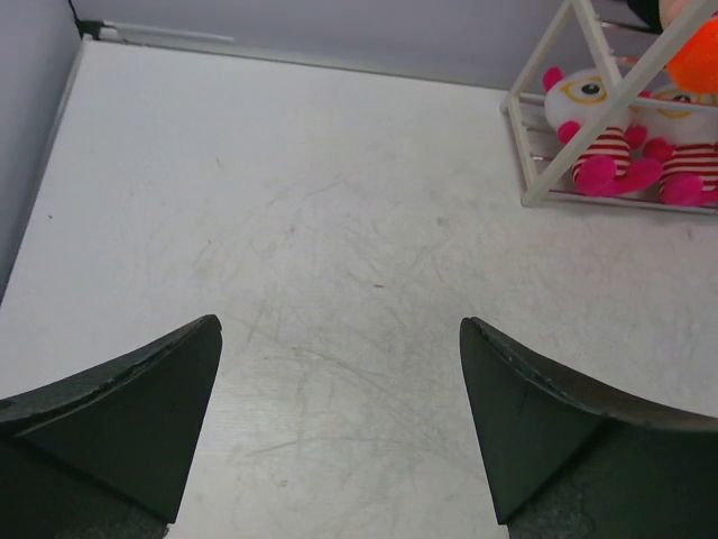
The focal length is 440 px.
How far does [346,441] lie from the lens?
43.8 cm

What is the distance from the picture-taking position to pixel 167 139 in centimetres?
55.3

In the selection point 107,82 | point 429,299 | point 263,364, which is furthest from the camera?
point 107,82

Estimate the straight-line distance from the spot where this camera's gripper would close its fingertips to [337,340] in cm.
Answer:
33.6

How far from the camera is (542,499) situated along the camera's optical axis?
3.32 inches

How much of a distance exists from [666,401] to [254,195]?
55.2cm

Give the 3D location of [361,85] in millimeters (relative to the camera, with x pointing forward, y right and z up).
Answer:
(653, 8, 280)

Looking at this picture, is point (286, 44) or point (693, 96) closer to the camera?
point (693, 96)

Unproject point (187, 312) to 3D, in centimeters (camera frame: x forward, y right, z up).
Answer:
(46.5, -17.8, -4.0)

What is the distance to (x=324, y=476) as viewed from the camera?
1.383ft

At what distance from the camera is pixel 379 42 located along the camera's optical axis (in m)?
0.660

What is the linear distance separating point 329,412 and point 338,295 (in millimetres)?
129

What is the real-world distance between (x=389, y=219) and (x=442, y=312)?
13.5 cm

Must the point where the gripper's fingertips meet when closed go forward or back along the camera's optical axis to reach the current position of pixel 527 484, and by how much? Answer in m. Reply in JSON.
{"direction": "back", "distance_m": 0.058}

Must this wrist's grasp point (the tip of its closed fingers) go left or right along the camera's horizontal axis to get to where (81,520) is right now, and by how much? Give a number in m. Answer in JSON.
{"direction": "left", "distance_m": 0.043}

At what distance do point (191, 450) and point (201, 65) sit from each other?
0.627 meters

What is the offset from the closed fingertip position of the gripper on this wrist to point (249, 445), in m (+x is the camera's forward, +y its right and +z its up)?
(0.272, -0.098, -0.147)

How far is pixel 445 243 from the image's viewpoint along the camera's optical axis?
0.559 metres

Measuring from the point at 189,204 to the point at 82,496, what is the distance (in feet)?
1.589

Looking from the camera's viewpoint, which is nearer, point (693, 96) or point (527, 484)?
point (527, 484)

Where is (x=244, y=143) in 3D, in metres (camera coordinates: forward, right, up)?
(0.571, -0.146, 0.170)

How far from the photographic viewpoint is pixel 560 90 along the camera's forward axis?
23.38 inches

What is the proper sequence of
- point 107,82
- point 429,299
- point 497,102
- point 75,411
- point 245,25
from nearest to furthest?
point 75,411, point 429,299, point 107,82, point 245,25, point 497,102

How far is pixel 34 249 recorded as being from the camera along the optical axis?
465 millimetres

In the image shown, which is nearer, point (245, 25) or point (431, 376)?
point (431, 376)

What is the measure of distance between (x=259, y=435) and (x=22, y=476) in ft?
1.279

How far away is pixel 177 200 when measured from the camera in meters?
0.519
